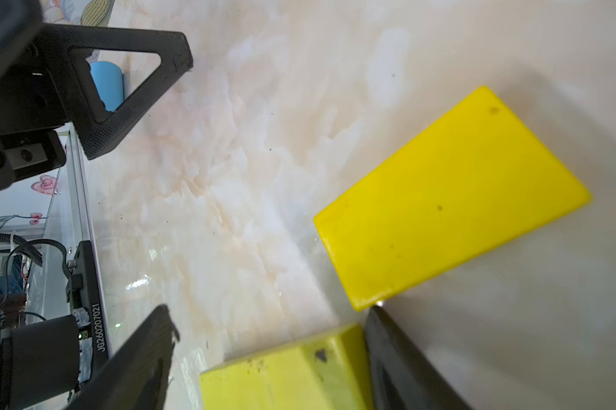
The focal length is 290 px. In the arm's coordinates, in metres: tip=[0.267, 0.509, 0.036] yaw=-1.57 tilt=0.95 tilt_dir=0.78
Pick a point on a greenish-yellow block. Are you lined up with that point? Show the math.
Greenish-yellow block: at (286, 379)
Spot straight below the gripper: (317, 313)
Error right in the picture ≈ -0.004 m
Error up in the picture ≈ -0.018 m
Picture right, in the arm's axes = (cos(yaw), sin(yaw)) = (cos(-1.57), sin(-1.57)) = (0.001, -1.000)
Picture up, in the arm's axes = (-sin(yaw), cos(yaw)) = (1.000, 0.001)
Move = error right * picture right + error up * picture up = -0.004 * (0.001, -1.000) + (-0.018) * (1.000, 0.001) = (-0.018, 0.004) m
Goal = tip + move = (0.267, 0.509) + (-0.018, 0.004) = (0.249, 0.513) m
Distance to move = sqrt((-0.018)^2 + 0.004^2) = 0.018 m
Lined up (within 0.02 m)? 0.018 < 0.02, so yes
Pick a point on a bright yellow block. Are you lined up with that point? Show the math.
Bright yellow block: at (448, 198)
Spot straight below the gripper: (317, 313)
Error right in the picture ≈ 0.050 m
Error up in the picture ≈ 0.039 m
Picture right, in the arm's axes = (cos(yaw), sin(yaw)) = (cos(-1.57), sin(-1.57)) = (0.001, -1.000)
Picture up, in the arm's axes = (-sin(yaw), cos(yaw)) = (1.000, 0.001)
Move = error right * picture right + error up * picture up = 0.050 * (0.001, -1.000) + 0.039 * (1.000, 0.001) = (0.039, -0.050) m
Goal = tip + move = (0.267, 0.509) + (0.039, -0.050) = (0.306, 0.459) m
Distance to move = sqrt(0.039^2 + (-0.050)^2) = 0.063 m
Lined up (within 0.02 m)? 0.063 >= 0.02, so no
